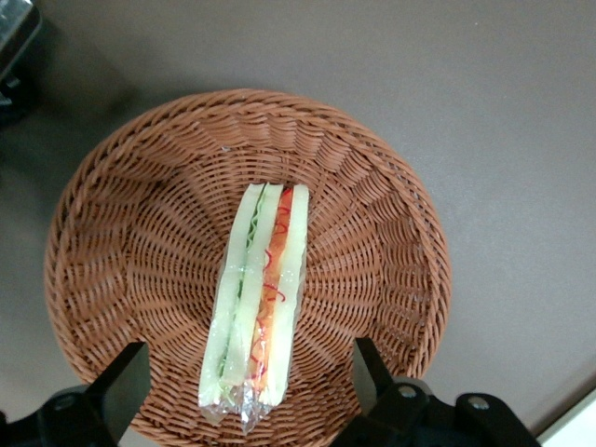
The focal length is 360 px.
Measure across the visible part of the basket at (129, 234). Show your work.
Physical span ≈ 28.6 cm
Opposite edges: (45, 268), (450, 268)
Span in pixels = 450 - 45 = 405 px
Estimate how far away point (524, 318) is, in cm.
33.5
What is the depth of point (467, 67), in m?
0.281
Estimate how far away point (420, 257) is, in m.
0.264
